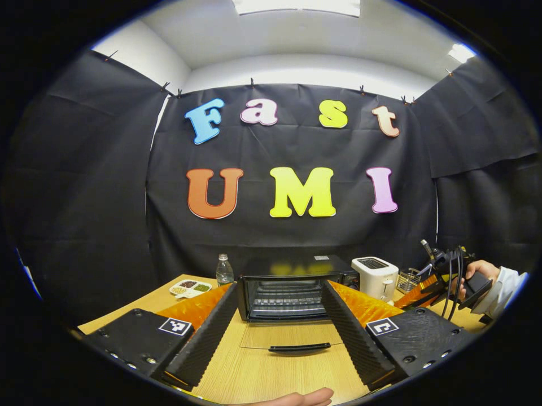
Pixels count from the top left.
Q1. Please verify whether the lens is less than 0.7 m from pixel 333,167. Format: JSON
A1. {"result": false}

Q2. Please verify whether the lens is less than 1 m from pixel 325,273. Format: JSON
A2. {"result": true}

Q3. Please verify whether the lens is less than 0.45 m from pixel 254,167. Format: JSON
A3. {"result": false}

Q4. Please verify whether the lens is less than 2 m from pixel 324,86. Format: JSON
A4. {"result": true}

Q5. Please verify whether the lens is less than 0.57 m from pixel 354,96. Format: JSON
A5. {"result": false}

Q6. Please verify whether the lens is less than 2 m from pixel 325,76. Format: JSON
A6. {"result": true}

